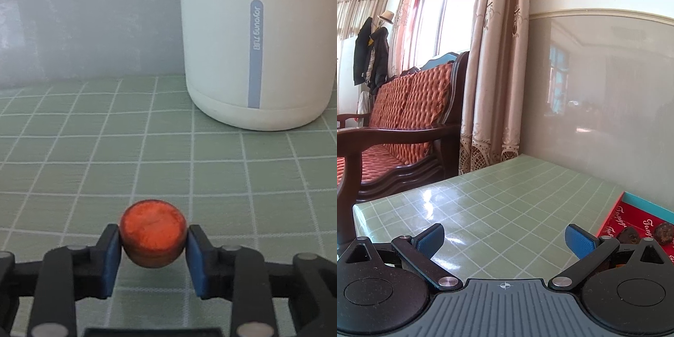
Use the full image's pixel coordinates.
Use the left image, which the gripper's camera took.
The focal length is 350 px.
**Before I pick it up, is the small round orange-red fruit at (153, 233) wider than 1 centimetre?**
Yep.

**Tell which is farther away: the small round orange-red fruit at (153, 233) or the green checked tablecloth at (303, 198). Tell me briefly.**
The more distant is the green checked tablecloth.

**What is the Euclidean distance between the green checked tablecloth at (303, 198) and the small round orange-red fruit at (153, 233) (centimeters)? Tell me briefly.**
Close to 11.9 centimetres.

